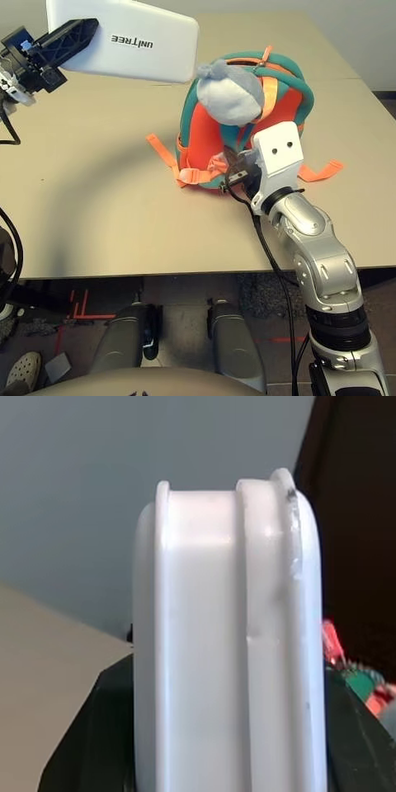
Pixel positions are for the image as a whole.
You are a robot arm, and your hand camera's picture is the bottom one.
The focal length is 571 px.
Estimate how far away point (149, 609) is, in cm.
8.7
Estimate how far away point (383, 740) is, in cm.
8.9
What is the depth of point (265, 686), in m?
0.084
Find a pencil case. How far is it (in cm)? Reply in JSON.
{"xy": [234, 690], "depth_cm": 8.4}
